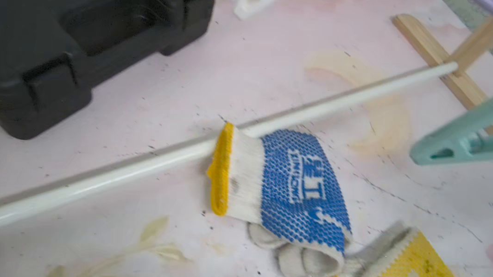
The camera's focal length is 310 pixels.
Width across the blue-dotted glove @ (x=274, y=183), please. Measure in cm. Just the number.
11.7

